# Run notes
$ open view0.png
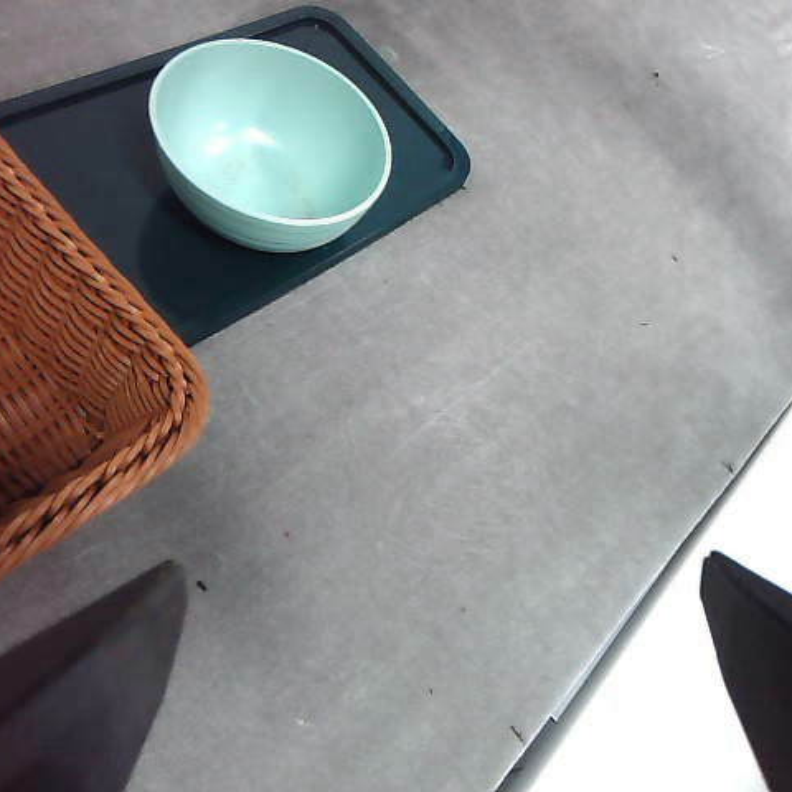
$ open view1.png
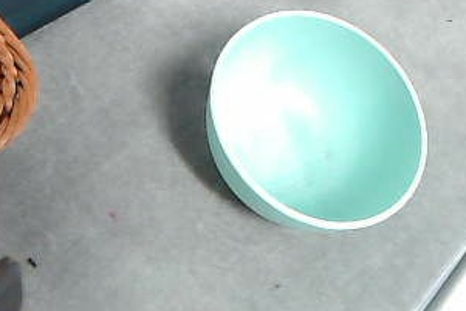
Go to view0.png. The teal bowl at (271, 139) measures 12 centimetres across.
